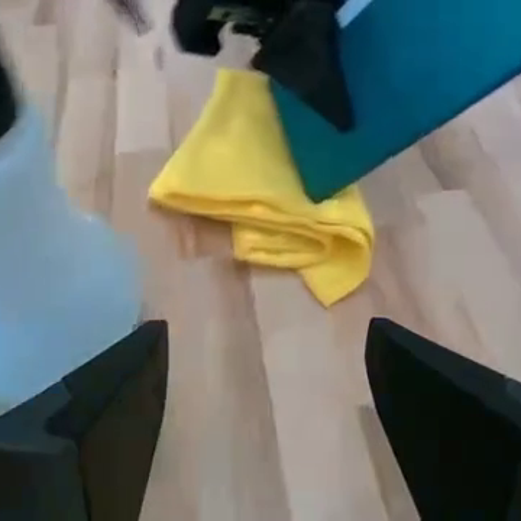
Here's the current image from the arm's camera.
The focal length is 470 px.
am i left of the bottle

nope

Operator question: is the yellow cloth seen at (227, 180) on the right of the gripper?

nope

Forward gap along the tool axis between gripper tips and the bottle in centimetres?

roughly 1.6 cm

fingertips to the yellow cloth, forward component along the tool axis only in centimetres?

roughly 23.6 cm

